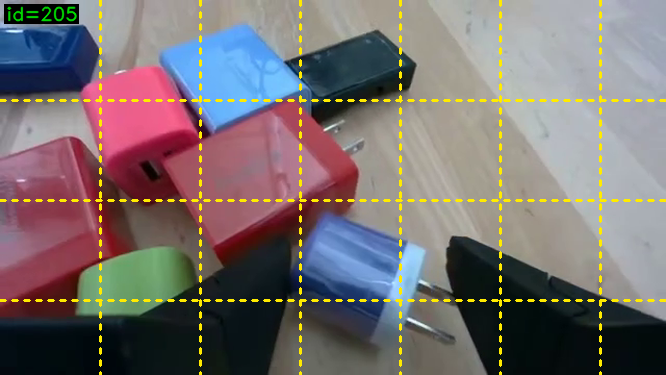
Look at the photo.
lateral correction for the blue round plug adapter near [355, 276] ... left: 5 mm
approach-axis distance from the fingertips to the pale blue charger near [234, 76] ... 51 mm
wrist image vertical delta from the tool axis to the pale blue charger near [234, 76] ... up: 51 mm
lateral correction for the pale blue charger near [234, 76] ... left: 52 mm
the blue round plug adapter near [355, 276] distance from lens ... 91 mm
